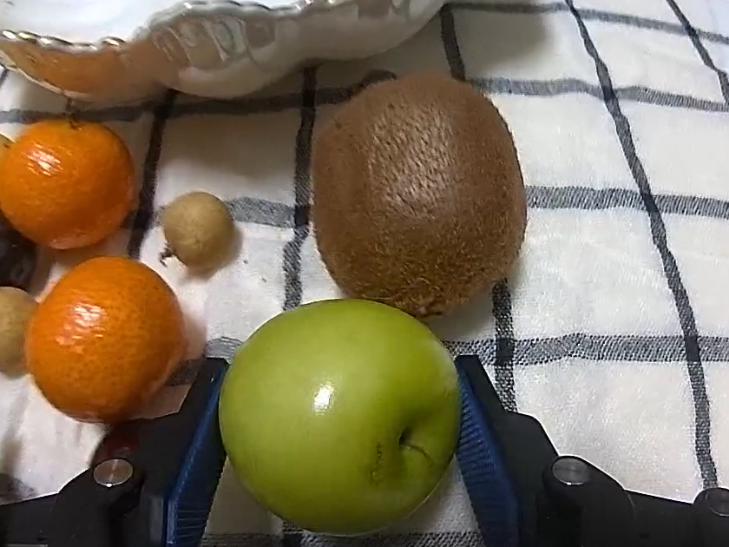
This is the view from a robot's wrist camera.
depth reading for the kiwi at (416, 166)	0.122 metres.
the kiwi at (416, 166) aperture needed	0.054 metres.
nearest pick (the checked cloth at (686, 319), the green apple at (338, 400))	The green apple.
